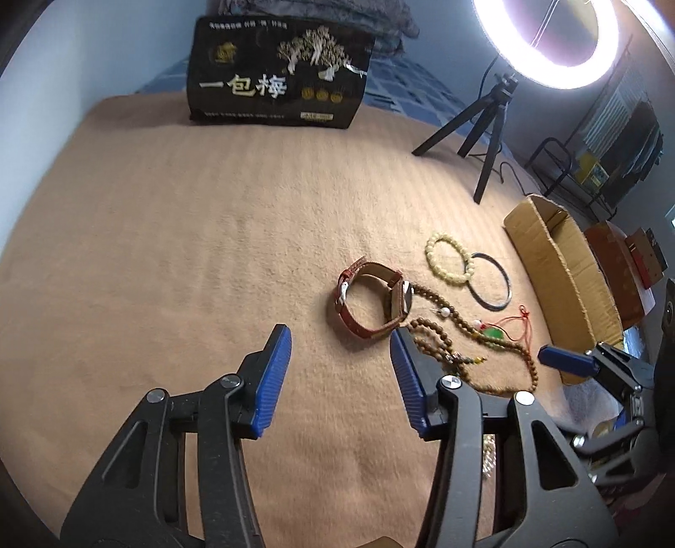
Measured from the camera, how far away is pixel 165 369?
135 millimetres

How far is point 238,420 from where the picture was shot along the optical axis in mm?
62

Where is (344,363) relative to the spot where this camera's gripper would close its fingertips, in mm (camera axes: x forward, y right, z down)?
(42, 5, 33)

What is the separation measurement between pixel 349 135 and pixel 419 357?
0.334 metres

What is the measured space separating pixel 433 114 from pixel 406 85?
0.230 m

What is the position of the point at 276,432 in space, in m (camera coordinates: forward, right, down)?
(0.136, -0.039, 0.104)

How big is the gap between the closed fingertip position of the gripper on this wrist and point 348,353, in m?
0.055

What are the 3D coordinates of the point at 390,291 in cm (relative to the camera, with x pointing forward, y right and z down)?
(21.4, 4.4, 2.1)

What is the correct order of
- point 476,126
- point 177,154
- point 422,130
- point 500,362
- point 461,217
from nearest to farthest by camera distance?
point 500,362 → point 177,154 → point 461,217 → point 476,126 → point 422,130

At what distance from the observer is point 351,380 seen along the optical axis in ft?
0.548

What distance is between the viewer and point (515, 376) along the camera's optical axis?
198mm

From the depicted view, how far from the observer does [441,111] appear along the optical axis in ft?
1.970

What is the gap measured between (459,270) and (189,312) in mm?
251

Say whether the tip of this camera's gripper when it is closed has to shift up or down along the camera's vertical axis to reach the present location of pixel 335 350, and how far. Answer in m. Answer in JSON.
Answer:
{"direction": "down", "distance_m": 0.024}

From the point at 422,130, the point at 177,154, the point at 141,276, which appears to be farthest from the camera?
the point at 422,130

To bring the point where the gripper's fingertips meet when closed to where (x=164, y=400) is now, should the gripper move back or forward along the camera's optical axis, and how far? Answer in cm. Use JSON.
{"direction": "back", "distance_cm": 6.9}

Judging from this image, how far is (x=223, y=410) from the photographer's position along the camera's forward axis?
0.061 meters

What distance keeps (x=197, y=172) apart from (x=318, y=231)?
14.7 cm

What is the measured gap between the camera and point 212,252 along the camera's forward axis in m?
0.190

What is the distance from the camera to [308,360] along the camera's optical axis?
0.550 feet

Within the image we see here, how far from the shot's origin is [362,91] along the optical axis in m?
0.302

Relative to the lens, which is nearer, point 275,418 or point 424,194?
point 275,418

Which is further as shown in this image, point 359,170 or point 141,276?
point 359,170

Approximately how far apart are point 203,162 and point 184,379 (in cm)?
21.8

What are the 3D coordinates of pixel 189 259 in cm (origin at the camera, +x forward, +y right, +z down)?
(18.1, -11.8, -0.6)

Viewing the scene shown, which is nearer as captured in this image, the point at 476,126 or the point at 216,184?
the point at 216,184

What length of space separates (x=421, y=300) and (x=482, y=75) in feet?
5.958
